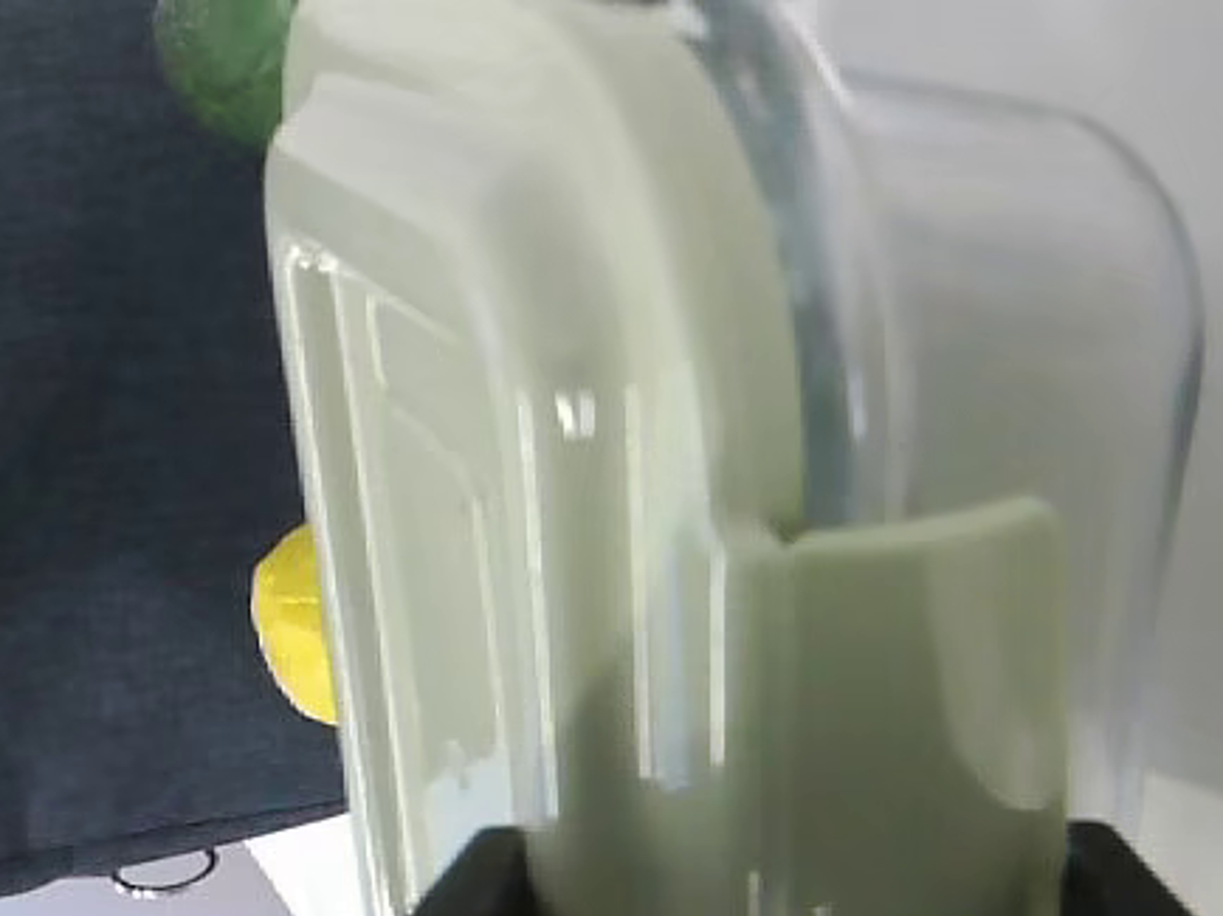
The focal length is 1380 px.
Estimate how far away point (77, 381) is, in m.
0.347
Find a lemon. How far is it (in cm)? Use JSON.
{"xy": [291, 624], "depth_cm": 29.1}
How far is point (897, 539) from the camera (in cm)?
8.8
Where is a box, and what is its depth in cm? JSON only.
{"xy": [742, 565], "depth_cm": 8.7}
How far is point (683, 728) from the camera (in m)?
0.094
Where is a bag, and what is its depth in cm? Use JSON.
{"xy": [63, 424], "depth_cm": 34.5}
